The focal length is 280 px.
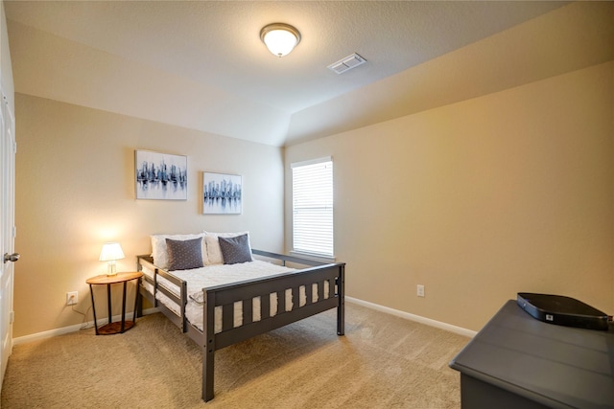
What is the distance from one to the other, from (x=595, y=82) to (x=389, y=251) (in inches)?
89.1

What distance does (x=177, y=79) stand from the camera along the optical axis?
2957 millimetres

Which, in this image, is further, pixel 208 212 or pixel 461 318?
pixel 208 212

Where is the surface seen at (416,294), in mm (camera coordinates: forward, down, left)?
(3092, 992, -1209)

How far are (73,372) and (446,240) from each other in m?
3.41

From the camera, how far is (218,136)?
3914 mm

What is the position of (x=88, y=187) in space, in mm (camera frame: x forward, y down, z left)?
(2924, -180, 2271)

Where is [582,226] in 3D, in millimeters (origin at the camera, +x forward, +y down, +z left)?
(2174, 171, -2134)

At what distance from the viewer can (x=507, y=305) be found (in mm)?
1670

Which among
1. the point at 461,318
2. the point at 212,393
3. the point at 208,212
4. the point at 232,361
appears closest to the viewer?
the point at 212,393

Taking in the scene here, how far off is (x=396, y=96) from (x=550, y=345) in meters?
2.56

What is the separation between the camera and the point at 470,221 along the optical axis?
2.74 m

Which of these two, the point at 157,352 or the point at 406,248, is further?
the point at 406,248

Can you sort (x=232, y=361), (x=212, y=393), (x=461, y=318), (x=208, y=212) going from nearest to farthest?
(x=212, y=393)
(x=232, y=361)
(x=461, y=318)
(x=208, y=212)

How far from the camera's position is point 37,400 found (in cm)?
180

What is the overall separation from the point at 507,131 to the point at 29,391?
13.7 feet

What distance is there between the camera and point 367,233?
3555mm

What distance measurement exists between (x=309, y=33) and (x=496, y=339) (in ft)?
7.44

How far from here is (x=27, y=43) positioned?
2229mm

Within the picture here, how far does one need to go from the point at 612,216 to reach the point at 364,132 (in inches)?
93.6

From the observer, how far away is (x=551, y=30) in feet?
6.61

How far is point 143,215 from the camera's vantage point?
3299 mm
